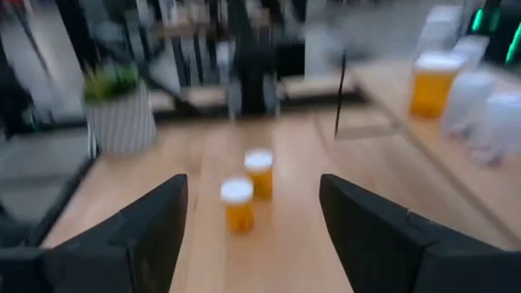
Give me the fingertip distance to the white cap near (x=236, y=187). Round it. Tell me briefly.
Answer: I estimate 30 centimetres.
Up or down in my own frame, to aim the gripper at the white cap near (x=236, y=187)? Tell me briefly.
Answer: It's down in the gripper's frame.
